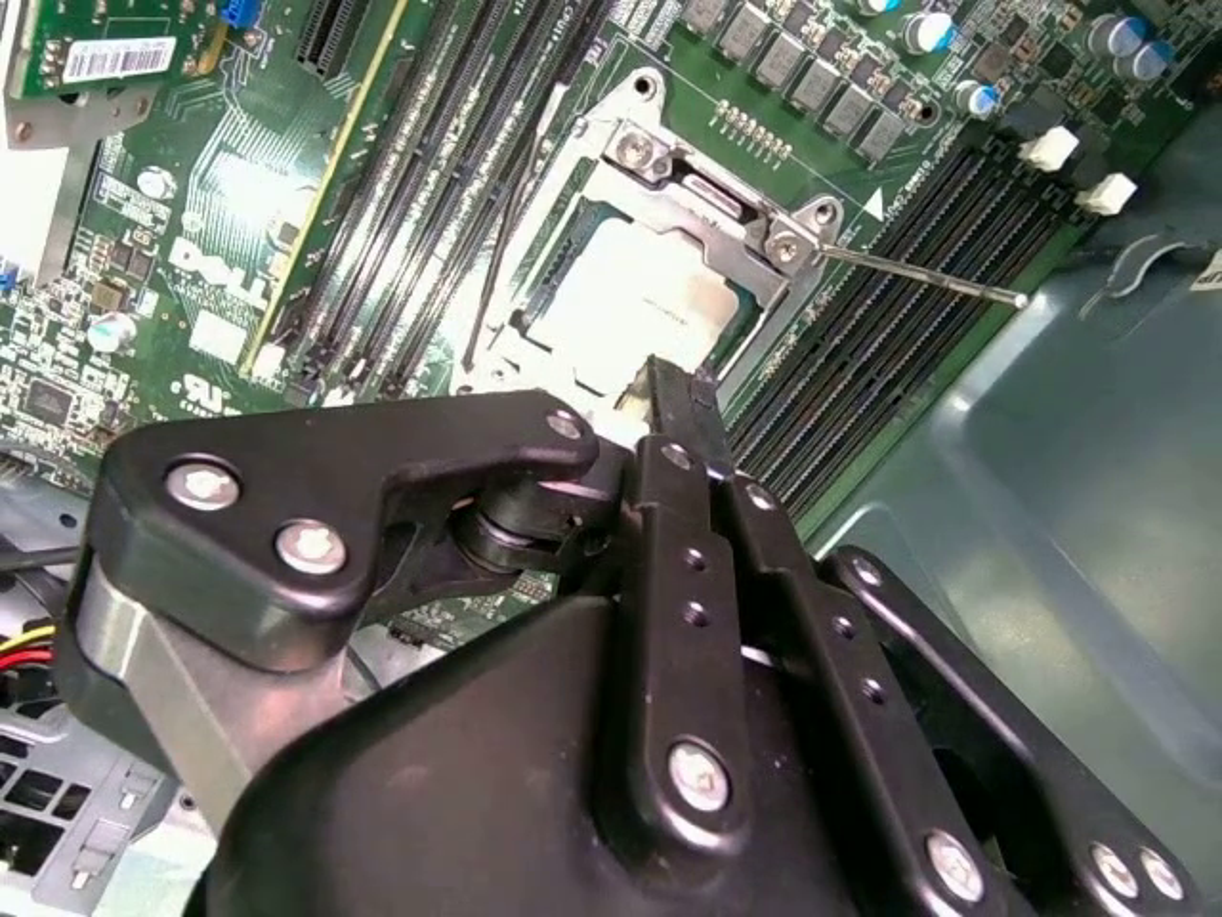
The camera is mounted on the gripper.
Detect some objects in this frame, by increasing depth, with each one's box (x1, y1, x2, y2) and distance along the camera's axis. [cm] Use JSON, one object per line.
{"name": "green motherboard", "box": [0, 0, 1222, 533], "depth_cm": 16.0}
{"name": "cylindrical capacitor", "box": [903, 11, 955, 53], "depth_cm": 16.7}
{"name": "cylindrical capacitor", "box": [1086, 15, 1148, 59], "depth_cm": 16.8}
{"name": "white plastic connector", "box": [1020, 126, 1079, 172], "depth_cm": 17.0}
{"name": "cylindrical capacitor", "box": [1113, 40, 1174, 82], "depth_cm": 17.1}
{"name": "cylindrical capacitor", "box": [955, 80, 1001, 120], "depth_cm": 17.4}
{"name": "white plastic connector", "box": [1075, 172, 1138, 216], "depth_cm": 17.5}
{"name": "cylindrical capacitor", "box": [136, 166, 178, 201], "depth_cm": 18.6}
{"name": "cylindrical capacitor", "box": [86, 313, 137, 353], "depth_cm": 19.9}

